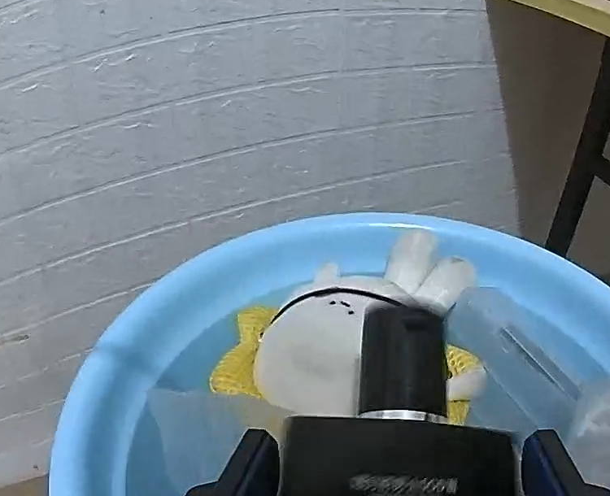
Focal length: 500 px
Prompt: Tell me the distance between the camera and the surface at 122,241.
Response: 22.9 in

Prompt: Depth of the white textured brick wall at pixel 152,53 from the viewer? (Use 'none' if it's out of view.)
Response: 18.7 in

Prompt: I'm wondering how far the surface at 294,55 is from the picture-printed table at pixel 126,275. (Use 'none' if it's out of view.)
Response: none

